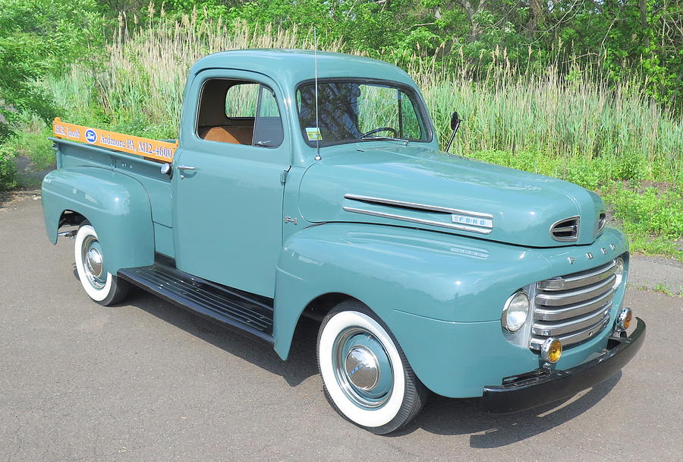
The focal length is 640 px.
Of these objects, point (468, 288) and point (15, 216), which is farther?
point (15, 216)

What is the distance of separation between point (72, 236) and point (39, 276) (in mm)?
649

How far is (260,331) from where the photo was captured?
3721 mm

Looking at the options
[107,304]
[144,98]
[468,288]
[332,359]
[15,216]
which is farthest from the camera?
[144,98]

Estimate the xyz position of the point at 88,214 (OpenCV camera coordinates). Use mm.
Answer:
(-1934, -125, 4910)

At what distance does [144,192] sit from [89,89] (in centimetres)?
896

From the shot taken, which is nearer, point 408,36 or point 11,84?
point 11,84

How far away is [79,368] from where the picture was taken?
13.4ft

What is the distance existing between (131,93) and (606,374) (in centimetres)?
1061

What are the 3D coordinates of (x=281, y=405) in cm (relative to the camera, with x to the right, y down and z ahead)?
(-34, 98, 363)

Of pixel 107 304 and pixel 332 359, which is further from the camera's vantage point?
pixel 107 304

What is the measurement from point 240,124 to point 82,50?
30.1 ft

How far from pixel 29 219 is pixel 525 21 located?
13244 millimetres

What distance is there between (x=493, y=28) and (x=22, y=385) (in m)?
13.3

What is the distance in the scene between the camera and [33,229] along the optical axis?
7.47 meters

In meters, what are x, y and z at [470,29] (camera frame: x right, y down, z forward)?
(3.68, -5.73, 18.27)

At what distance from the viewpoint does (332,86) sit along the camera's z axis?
4133mm

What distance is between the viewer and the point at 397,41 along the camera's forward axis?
17172 mm

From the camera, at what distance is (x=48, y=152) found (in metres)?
11.4

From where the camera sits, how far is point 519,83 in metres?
9.54

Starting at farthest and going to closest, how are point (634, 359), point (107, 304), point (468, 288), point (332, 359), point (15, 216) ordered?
point (15, 216) → point (107, 304) → point (634, 359) → point (332, 359) → point (468, 288)

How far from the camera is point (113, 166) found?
521cm

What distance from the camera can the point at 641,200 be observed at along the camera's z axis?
728 cm
